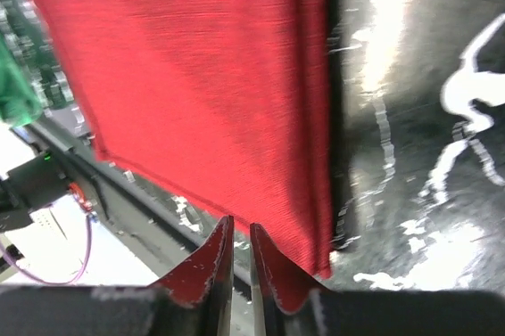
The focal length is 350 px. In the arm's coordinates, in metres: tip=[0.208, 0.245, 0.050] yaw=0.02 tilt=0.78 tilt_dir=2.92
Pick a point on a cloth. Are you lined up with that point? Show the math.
Cloth: pixel (194, 65)
Where the gripper would land if it went straight down: (287, 192)
Gap right in the image ≈ -0.060 m
Gap up in the image ≈ 0.046 m
Image right, in the arm's axes = (cos(yaw), sin(yaw)) = (cos(0.02), sin(0.02)) = (1.000, 0.020)
Image up, in the arm's axes = (-sin(yaw), cos(yaw)) = (-0.020, 1.000)
Move = gap right × image right + gap up × image up = -0.060 × (1.000, 0.020) + 0.046 × (-0.020, 1.000) = (-0.061, 0.045) m
Target = tip + move = (0.208, 0.245) + (-0.061, 0.045) = (0.147, 0.290) m
Distance to move = √((-0.061)² + 0.045²) = 0.076 m
Lined up (within 0.02 m)? 0.076 ≥ 0.02, so no
